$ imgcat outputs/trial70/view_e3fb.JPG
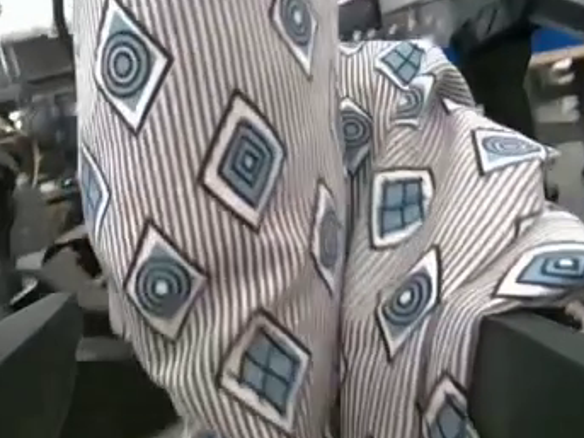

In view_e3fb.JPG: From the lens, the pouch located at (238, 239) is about 101 mm away.
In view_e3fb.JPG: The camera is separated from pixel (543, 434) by 84 mm.
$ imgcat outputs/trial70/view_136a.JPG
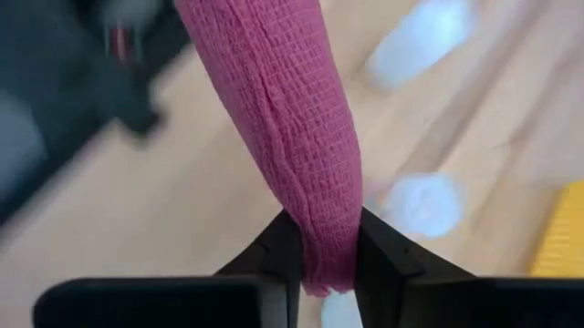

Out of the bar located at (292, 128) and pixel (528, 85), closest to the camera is the bar located at (292, 128).
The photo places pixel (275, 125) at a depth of 75 mm.
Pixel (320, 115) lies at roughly 76 mm from the camera.
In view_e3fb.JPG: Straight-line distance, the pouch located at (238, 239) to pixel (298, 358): 26 mm.
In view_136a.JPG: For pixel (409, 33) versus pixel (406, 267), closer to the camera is pixel (406, 267).
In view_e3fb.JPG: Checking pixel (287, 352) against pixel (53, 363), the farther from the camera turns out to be pixel (287, 352).
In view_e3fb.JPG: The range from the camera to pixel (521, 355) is 88 mm.
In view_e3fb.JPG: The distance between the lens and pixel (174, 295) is 100 mm.
